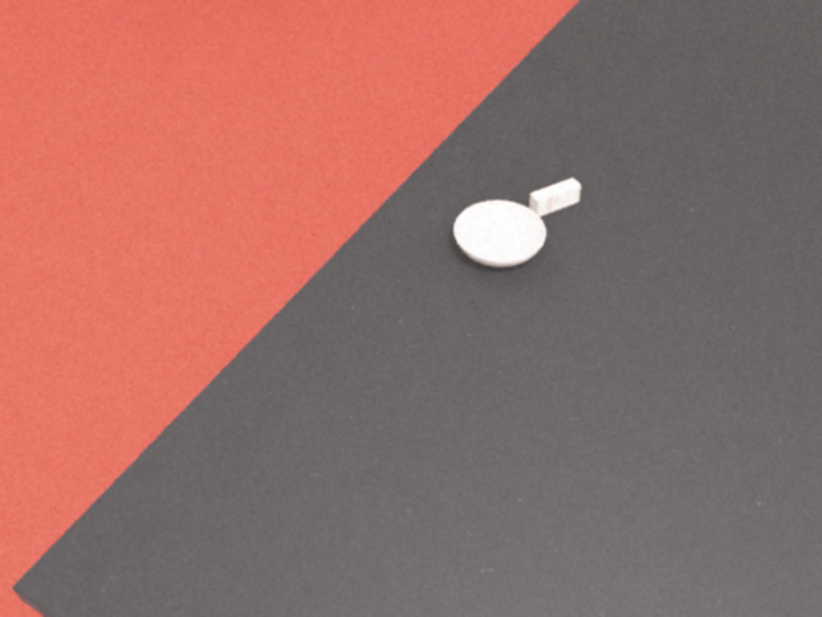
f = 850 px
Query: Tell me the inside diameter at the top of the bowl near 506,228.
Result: 0.097 m
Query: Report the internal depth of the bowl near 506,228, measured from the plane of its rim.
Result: 0.022 m
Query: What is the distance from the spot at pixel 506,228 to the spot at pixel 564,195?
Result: 0.085 m
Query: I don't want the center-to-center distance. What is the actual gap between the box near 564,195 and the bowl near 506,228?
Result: 0.023 m
